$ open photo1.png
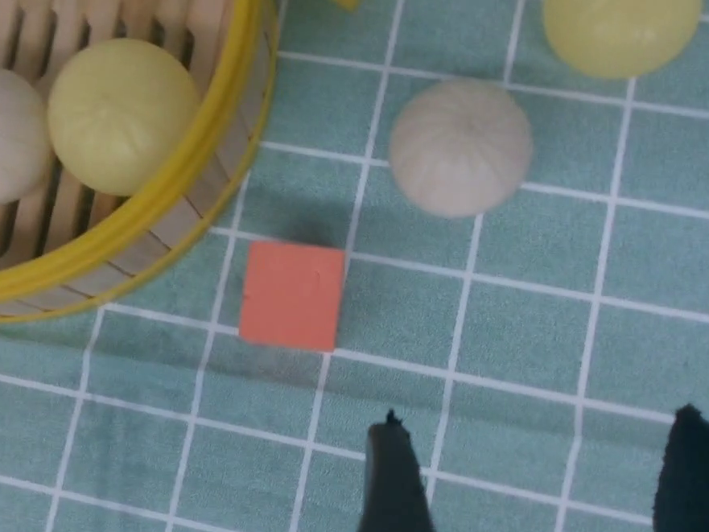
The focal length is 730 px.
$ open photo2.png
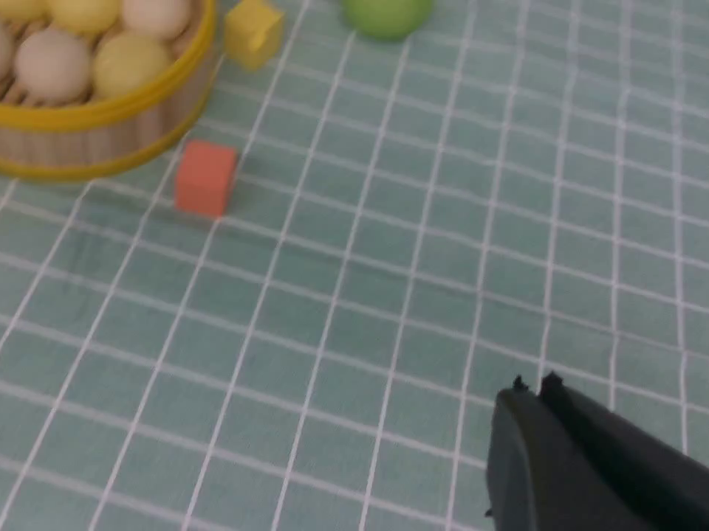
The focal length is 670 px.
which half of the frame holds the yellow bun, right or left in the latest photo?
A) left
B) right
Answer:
A
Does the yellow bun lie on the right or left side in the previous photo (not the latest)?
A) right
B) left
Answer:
B
